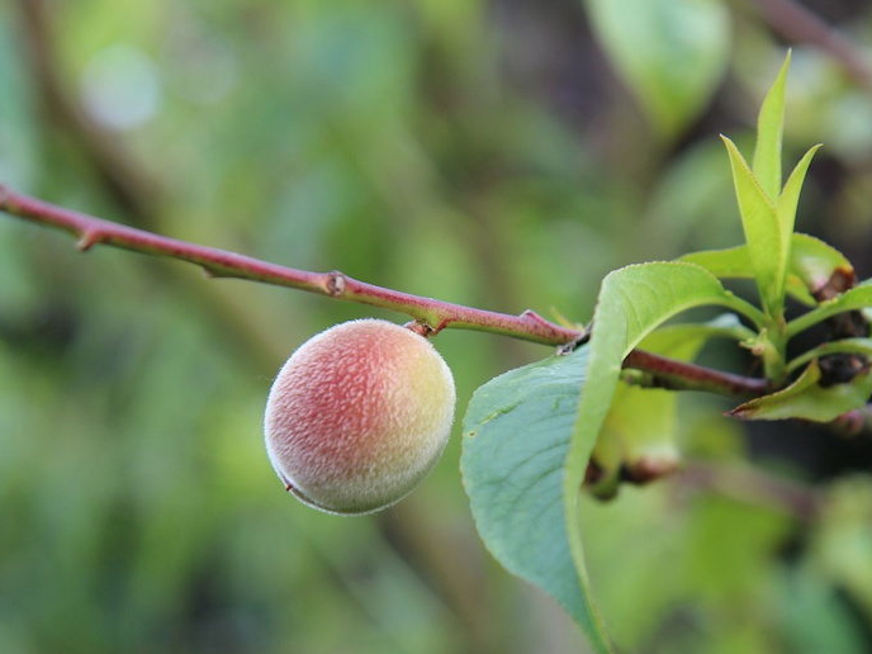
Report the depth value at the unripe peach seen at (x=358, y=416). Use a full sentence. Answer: The z-distance from the camera to the unripe peach seen at (x=358, y=416) is 19.9cm.
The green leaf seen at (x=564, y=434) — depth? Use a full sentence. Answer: The scene depth at the green leaf seen at (x=564, y=434) is 17.8cm.
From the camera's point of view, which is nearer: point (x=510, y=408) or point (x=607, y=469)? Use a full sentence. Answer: In the depth comparison of point (x=510, y=408) and point (x=607, y=469), the closer one is point (x=510, y=408).
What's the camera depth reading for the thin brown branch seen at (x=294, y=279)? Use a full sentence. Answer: The distance from the camera to the thin brown branch seen at (x=294, y=279) is 19.2cm.
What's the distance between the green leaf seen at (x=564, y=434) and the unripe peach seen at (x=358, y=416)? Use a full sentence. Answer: A string stretched from the green leaf seen at (x=564, y=434) to the unripe peach seen at (x=358, y=416) would measure 3.3cm.
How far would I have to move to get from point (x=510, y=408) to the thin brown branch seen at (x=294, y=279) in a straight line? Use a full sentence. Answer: The real-world distance between point (x=510, y=408) and the thin brown branch seen at (x=294, y=279) is approximately 3.3cm.
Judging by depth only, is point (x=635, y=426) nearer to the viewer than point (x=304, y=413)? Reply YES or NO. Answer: NO
